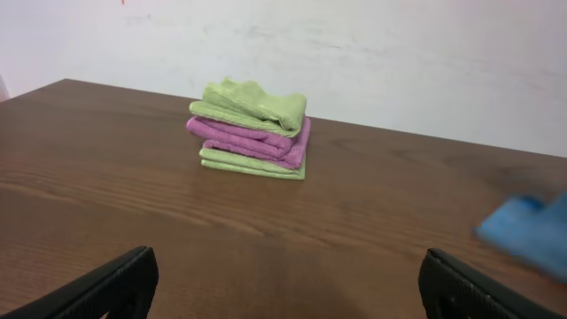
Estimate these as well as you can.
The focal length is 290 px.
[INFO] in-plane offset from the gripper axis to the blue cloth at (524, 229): right: 32.4 cm / down: 18.1 cm
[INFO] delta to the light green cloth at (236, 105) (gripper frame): left: 6.6 cm / down: 3.2 cm / forward: 31.2 cm
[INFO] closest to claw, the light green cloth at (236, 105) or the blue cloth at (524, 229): the light green cloth
